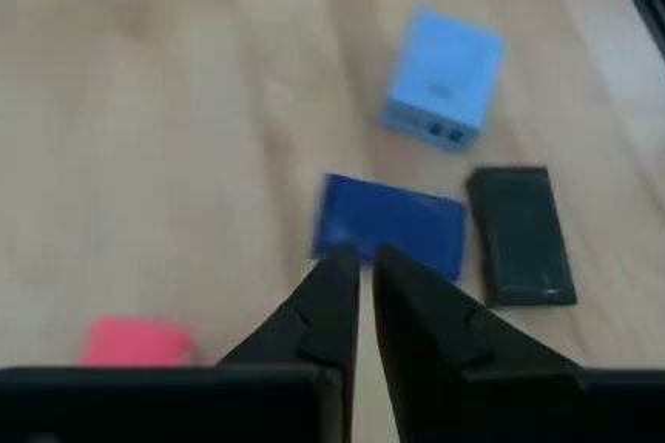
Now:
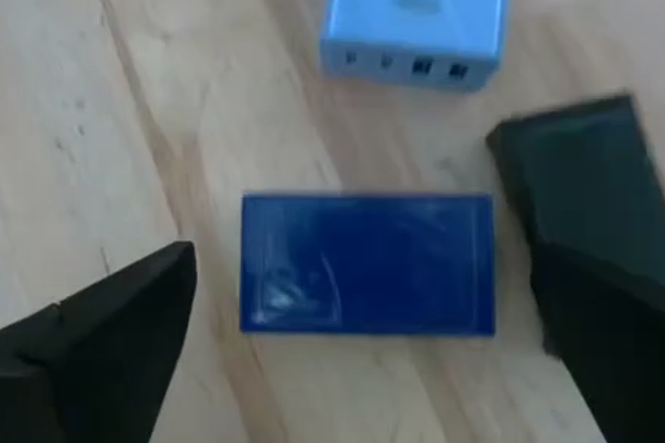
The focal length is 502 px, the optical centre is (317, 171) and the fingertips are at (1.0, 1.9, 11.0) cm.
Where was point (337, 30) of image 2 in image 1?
[396, 95]
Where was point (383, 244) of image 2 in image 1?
[402, 214]
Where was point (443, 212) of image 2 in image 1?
[438, 205]
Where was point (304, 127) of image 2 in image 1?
[358, 147]
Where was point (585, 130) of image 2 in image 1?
[521, 181]
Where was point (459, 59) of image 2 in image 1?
[458, 126]
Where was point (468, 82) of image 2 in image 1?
[459, 143]
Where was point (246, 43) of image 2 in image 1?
[332, 96]
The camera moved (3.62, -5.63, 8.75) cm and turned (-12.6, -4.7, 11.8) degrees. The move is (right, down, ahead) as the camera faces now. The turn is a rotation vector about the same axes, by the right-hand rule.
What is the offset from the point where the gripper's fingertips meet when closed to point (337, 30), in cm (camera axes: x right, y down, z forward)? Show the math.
Match in image 1: (396, 95)
Lens distortion: small
Corrected for the turn = (396, 95) rotated by (12.6, 4.7, -11.8) degrees = (415, -46)
Parallax in x = 415 - 337 = 78 px
Pixels from centre = 415 - 317 = 98 px
Depth = (focal length × move right - pixels from centre × move ahead) / parallax = (502 × 3.62 - 98 × 8.75) / 78 = (1817.24 - 857.5) / 78 = 959.74 / 78 = 12.3 cm
Right of the camera = (x - centre x) × depth / focal length = (337 - 317) × 12.3 / 502 = 0.5 cm
Down from the camera = (y - centre y) × depth / focal length = (30 - 171) × 12.3 / 502 = -3.5 cm
From the fingertips = (right, down, depth) - fingertips = (0.5, -3.5, 12.3) - (1.0, 1.9, 11.0) = (-0.5, -5.4, 1.3) cm
Between the fingers? no
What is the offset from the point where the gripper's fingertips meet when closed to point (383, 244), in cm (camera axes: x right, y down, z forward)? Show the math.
Match in image 1: (402, 214)
Lens distortion: small
Corrected for the turn = (402, 214) rotated by (12.6, 4.7, -11.8) degrees = (442, 80)
Parallax in y = 80 - 244 = -164 px
Pixels from centre = 80 - 171 = -91 px
Depth = (focal length × move down - pixels from centre × move ahead) / parallax = (502 × (-5.63) - (-91) × 8.75) / (-164) = (-2826.26 - (-796.25)) / (-164) = -2030.01 / (-164) = 12.4 cm
Right of the camera = (x - centre x) × depth / focal length = (383 - 317) × 12.4 / 502 = 1.6 cm
Down from the camera = (y - centre y) × depth / focal length = (244 - 171) × 12.4 / 502 = 1.8 cm
From the fingertips = (right, down, depth) - fingertips = (1.6, 1.8, 12.4) - (1.0, 1.9, 11.0) = (0.6, -0.1, 1.4) cm
Between the fingers? maybe
